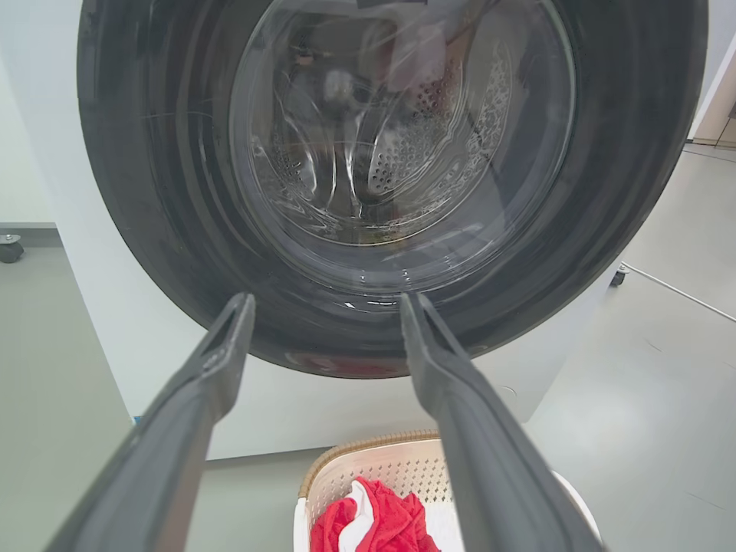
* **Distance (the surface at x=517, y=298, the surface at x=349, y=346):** 18.7 cm
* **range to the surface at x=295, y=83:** 30.2 cm
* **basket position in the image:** x=386, y=468
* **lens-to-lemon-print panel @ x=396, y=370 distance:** Lemon-print panel not visible
